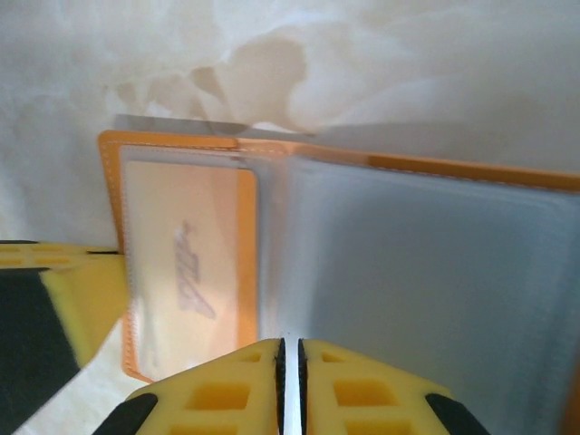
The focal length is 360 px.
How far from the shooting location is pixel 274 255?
0.353 feet

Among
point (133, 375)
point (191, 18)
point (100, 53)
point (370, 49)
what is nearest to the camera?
point (370, 49)

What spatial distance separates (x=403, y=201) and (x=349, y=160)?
19mm

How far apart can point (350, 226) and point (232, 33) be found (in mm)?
66

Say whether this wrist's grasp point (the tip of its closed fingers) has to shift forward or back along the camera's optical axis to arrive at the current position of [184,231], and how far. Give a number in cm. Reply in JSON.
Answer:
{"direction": "forward", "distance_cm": 2.6}

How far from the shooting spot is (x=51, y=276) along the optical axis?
0.353ft

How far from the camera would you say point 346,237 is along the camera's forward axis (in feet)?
0.309

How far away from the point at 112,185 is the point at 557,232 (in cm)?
14.2

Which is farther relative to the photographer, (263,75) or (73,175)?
(73,175)

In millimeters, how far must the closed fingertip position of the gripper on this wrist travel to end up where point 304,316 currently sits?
15

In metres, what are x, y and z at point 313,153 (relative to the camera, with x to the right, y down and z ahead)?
(0.006, -0.019, 0.101)

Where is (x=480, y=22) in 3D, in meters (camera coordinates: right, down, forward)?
(0.041, -0.043, 0.076)

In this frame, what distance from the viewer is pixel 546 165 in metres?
0.077

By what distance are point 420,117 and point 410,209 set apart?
0.89 inches

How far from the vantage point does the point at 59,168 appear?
0.156 m

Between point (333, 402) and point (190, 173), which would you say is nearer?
point (333, 402)

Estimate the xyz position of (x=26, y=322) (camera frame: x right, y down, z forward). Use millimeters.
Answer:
(-78, 30, 104)

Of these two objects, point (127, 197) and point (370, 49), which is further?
point (127, 197)

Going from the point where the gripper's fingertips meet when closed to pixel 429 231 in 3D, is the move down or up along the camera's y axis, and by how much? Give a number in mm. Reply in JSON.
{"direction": "up", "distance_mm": 33}

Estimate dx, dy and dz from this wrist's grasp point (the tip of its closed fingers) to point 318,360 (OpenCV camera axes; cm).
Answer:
(0.6, -0.5, -1.6)

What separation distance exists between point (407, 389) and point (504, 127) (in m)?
0.060

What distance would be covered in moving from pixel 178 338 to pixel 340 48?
0.111 m

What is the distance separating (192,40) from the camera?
110 mm

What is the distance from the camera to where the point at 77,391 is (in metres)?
0.196

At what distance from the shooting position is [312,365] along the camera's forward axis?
7.4 cm

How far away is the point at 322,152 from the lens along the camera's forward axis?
99 mm

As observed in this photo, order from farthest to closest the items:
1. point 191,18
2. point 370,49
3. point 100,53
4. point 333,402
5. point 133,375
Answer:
point 133,375 → point 100,53 → point 191,18 → point 370,49 → point 333,402
